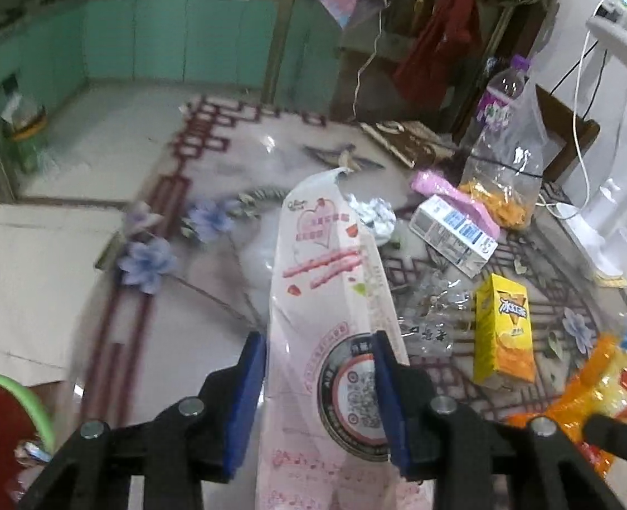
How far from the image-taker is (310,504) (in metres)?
0.093

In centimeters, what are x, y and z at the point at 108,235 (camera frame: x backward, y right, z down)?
(-121.0, -82.6, -7.9)

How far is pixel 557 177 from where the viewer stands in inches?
28.17

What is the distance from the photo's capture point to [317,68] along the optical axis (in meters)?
1.025

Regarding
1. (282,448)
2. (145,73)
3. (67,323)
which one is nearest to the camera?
(282,448)

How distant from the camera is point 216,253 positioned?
0.342 m

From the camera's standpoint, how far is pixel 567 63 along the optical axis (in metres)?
0.658

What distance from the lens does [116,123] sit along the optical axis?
1.723 meters

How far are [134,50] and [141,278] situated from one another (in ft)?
8.159

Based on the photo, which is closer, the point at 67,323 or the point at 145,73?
the point at 67,323

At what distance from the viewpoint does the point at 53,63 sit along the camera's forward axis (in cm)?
144.7

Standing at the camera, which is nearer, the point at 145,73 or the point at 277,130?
the point at 277,130

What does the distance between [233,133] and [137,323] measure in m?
0.340

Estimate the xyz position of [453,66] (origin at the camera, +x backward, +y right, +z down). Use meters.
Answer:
(-0.892, 0.434, -0.588)

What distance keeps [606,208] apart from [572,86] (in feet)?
1.299

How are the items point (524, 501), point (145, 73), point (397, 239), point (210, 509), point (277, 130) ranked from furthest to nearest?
point (145, 73) > point (277, 130) > point (397, 239) > point (210, 509) > point (524, 501)

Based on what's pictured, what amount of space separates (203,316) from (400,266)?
226 mm

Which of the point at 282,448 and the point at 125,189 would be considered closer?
the point at 282,448

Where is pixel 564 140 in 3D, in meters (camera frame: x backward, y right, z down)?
(-0.679, 0.649, -0.296)

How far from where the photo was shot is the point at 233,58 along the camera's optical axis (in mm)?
2110

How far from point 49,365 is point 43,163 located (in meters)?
1.105

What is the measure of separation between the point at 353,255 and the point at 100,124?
218.8 centimetres

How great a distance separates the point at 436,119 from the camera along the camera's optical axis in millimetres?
1106
